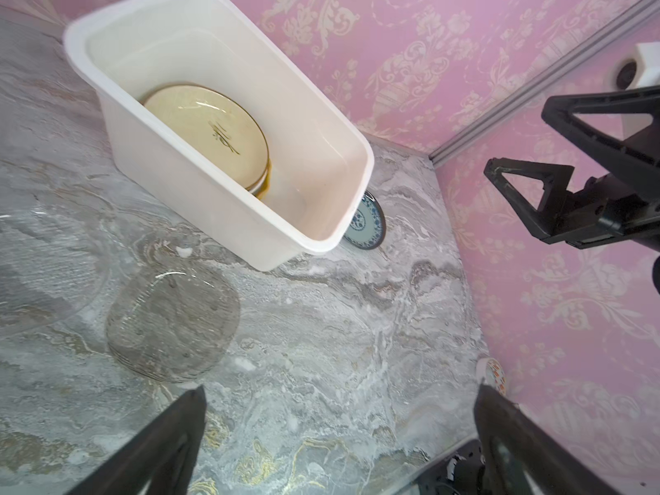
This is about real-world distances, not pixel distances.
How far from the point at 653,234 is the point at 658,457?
0.692m

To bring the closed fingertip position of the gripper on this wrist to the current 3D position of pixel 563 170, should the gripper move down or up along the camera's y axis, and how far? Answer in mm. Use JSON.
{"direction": "up", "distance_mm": 115}

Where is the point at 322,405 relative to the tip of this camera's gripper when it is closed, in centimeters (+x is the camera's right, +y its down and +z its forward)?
(-1.4, 19.2, 36.5)

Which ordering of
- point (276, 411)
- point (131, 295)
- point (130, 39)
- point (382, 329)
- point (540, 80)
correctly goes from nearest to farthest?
point (130, 39) < point (131, 295) < point (276, 411) < point (382, 329) < point (540, 80)

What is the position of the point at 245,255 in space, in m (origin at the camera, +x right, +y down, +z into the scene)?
(-0.130, 0.011, 0.438)

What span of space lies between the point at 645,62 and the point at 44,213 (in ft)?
1.991

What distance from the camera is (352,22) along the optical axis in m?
0.506

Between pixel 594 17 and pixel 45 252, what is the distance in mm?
1039

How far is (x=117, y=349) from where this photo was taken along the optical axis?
348mm

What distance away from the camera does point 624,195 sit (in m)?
0.192

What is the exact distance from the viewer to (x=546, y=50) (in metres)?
0.624

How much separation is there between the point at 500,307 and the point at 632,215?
68.3 centimetres

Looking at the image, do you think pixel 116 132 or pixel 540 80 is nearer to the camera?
pixel 116 132

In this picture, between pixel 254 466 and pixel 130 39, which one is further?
pixel 254 466

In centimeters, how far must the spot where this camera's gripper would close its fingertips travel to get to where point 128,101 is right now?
31.6

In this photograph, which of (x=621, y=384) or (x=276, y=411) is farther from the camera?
(x=621, y=384)

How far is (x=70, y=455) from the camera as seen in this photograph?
30.3 cm

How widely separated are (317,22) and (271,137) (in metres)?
0.209

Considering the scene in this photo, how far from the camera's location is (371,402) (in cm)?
50.7

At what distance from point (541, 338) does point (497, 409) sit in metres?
0.809

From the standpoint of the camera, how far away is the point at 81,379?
32.5cm

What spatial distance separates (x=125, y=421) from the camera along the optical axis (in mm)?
333

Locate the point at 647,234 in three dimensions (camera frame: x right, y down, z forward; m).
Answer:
(0.213, -0.008, 0.178)

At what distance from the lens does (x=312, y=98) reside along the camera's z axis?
429 millimetres

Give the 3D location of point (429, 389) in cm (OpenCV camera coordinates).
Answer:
(21.4, 28.3, 59.1)

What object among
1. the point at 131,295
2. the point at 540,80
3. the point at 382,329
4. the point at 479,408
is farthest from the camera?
the point at 540,80

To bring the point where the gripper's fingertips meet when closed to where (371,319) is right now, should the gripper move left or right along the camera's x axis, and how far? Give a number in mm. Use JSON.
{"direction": "right", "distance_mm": 82}
